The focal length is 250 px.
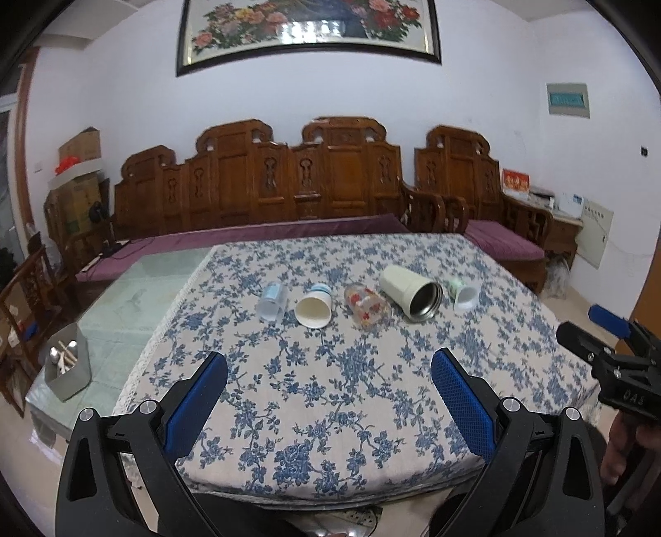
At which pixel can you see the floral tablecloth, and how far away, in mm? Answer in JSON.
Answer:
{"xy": [330, 392], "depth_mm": 362}

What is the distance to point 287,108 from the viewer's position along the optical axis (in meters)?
1.303

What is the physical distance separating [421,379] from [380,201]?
1.325 meters

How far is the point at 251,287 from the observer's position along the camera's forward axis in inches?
24.86

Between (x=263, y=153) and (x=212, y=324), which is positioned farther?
(x=263, y=153)

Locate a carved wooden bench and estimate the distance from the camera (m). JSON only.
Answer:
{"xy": [298, 186], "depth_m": 1.468}

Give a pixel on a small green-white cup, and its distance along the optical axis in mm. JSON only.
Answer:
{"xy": [464, 293], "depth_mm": 513}

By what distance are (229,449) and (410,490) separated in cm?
25.8

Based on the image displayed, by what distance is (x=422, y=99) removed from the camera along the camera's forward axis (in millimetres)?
1286

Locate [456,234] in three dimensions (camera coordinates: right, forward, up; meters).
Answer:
(0.584, 1.061, 0.217)

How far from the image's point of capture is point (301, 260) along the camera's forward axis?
29.89 inches

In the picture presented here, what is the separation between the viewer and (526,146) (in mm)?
1359

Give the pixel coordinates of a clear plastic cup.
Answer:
(271, 303)

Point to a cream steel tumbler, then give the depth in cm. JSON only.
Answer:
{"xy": [412, 291], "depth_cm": 46.7}

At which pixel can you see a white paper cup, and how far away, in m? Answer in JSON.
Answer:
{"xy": [313, 307], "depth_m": 0.481}

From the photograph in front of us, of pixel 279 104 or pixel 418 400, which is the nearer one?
pixel 418 400

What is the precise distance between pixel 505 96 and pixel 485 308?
6.284 feet

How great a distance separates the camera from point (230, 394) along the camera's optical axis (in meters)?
0.351

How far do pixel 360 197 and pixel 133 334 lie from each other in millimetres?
1388

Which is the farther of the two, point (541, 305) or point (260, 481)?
point (541, 305)

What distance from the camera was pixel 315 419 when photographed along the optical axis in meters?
0.319

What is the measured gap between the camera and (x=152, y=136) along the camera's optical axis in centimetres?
126.8

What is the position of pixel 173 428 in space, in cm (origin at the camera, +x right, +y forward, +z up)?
(-5.0, 5.9, -4.7)
